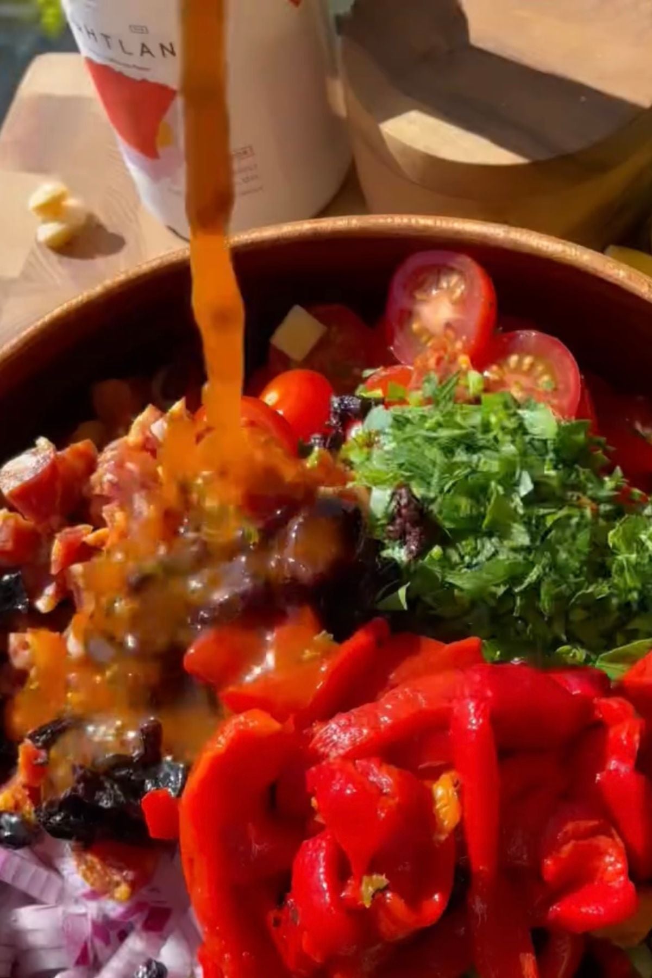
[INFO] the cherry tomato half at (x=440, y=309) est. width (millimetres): 25
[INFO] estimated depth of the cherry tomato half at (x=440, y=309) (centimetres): 38
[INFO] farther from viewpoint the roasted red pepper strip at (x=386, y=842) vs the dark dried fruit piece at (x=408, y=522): dark dried fruit piece
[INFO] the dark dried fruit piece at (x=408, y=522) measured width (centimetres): 1
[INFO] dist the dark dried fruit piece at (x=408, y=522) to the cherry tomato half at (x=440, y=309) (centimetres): 7
